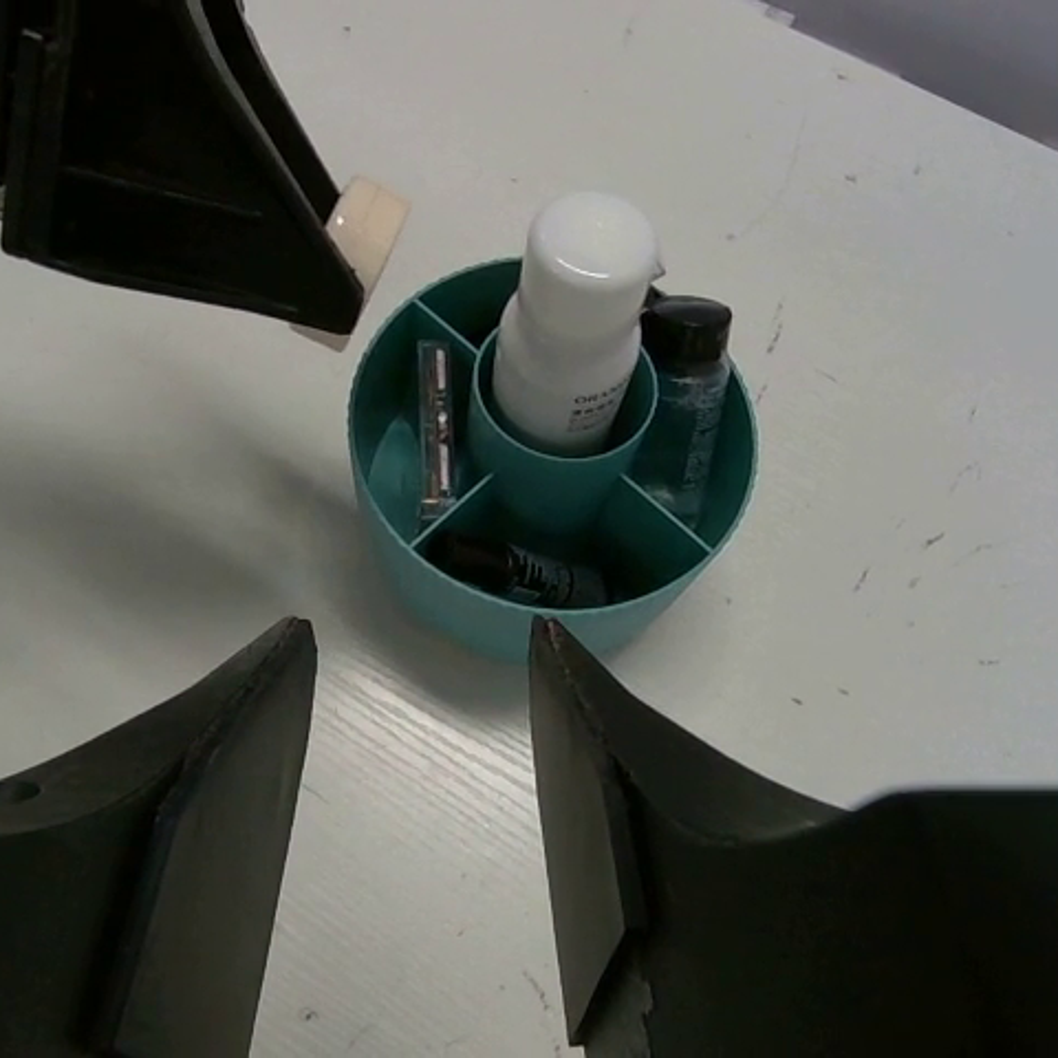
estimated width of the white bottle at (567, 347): 1.5 in
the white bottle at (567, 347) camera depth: 9.7 in
